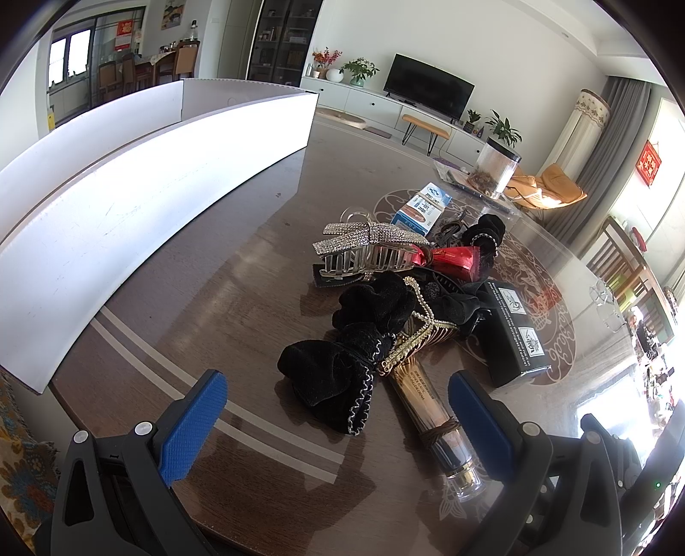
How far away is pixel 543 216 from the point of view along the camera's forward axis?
6.569 ft

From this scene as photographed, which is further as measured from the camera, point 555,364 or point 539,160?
point 539,160

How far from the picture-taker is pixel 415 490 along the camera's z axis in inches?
5.10

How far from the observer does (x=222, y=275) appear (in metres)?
0.197

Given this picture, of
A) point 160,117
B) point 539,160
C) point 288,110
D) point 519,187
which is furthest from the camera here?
point 539,160

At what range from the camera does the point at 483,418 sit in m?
0.074

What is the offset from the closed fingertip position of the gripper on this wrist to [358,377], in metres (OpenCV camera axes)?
(0.013, 0.010, 0.007)

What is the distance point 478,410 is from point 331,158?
16.17 inches

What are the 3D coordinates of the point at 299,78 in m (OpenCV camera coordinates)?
(-0.425, -2.574, 2.296)

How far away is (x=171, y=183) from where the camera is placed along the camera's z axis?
6.70 inches

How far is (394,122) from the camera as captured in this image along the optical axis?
2.302m

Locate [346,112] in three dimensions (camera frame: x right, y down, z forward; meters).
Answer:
(0.127, -2.032, 2.403)

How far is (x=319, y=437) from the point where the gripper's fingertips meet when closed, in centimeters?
5.3

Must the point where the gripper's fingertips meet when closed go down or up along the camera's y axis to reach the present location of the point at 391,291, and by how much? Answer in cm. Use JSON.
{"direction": "up", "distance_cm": 3.8}

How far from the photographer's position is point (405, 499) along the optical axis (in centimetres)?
12.5

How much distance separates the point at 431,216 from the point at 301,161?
0.678 ft

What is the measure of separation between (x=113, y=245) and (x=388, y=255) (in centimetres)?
21.5

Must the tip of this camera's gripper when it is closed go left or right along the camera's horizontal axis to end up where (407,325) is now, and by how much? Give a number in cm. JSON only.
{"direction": "right", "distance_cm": 4.8}

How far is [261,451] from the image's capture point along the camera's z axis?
128mm

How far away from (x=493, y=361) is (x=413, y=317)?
98mm

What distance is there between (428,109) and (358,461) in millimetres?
3121

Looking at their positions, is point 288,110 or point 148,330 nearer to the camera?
point 148,330

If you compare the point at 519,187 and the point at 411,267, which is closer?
the point at 411,267

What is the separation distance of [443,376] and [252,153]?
0.302 m

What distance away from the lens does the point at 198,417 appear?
7.7cm

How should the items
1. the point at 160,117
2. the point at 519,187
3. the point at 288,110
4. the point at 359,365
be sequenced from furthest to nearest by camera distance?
the point at 519,187, the point at 160,117, the point at 288,110, the point at 359,365

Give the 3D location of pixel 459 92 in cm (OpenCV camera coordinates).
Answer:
(128.2, -211.1, 189.2)
